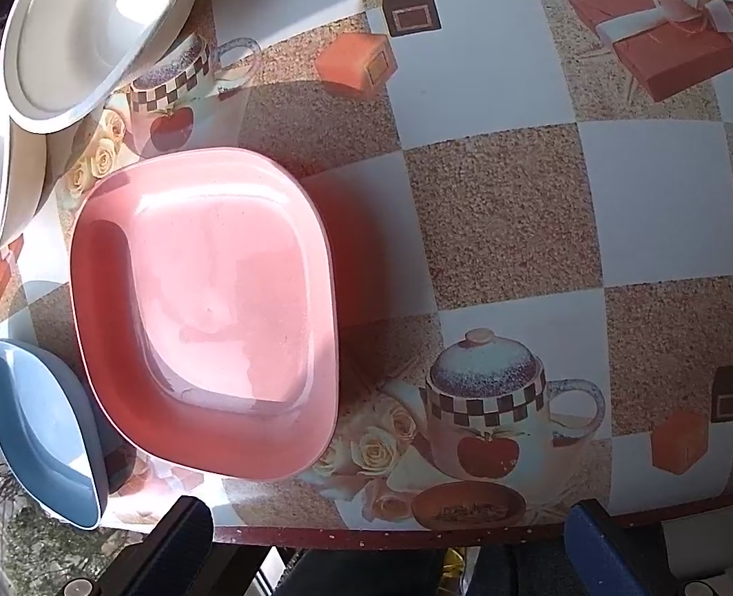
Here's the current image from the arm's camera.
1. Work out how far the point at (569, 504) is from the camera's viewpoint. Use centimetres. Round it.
14 centimetres
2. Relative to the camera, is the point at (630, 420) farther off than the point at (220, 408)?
Nope
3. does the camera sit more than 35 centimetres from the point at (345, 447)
Nope
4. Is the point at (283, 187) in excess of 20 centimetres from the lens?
Nope
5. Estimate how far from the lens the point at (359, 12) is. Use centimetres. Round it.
13 centimetres
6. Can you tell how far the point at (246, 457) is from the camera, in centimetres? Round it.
17 centimetres
